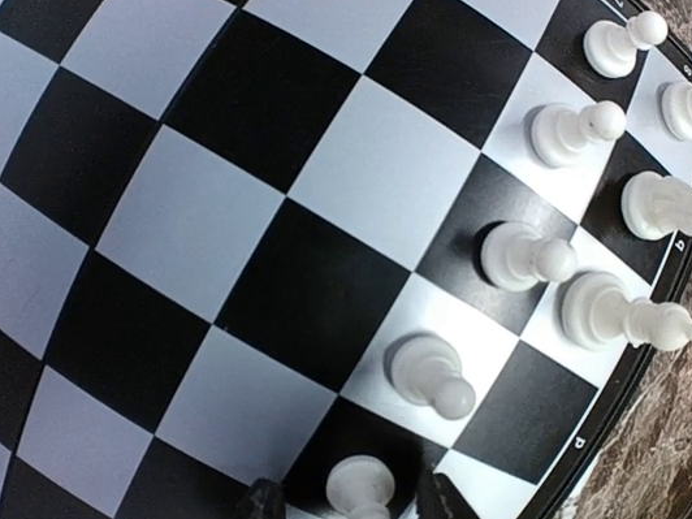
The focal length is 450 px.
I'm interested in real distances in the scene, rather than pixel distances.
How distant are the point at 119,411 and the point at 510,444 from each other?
96mm

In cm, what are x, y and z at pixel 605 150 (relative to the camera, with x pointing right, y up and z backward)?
(6.7, 2.8, -10.0)

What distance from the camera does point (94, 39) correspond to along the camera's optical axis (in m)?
0.08

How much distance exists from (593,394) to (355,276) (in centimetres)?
7.3

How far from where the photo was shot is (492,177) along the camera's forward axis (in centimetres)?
9.7

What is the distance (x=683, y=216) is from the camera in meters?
0.08

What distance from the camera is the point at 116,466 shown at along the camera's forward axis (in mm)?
92

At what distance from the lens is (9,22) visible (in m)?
0.08

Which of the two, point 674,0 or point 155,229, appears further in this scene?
point 674,0

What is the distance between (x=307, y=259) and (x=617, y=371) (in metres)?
0.09

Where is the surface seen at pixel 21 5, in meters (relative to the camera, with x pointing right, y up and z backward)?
(-0.084, 0.066, -0.081)

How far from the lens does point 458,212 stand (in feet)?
0.32

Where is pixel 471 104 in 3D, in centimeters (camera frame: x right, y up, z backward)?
(2.9, 3.5, -9.5)

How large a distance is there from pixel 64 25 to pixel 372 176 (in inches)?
3.32

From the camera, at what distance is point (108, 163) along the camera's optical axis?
8.7 cm

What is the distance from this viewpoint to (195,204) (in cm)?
9.0

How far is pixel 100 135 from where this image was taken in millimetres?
86

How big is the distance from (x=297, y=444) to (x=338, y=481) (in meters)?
0.01

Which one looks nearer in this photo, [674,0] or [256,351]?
[256,351]
